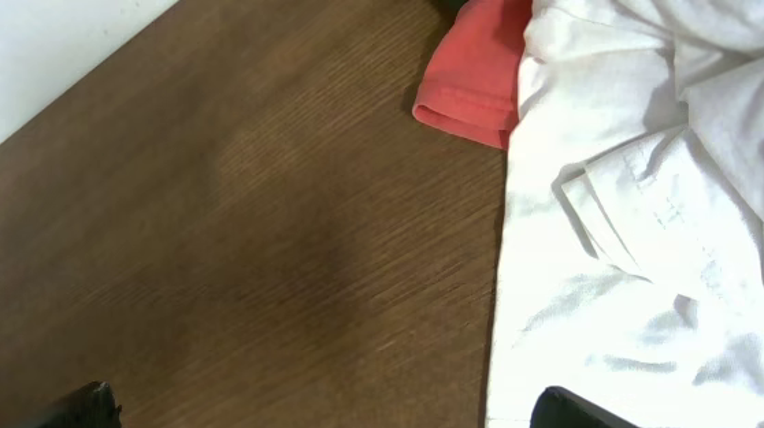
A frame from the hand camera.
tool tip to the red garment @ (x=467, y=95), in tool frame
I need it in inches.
Right 2.5 inches; up 1.9 inches; forward 5.6 inches.
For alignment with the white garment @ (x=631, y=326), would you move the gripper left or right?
Right.
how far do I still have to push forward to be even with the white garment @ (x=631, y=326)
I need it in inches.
Approximately 2.8 inches.
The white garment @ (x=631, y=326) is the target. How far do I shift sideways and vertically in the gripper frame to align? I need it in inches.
Right 4.7 inches; down 1.1 inches.
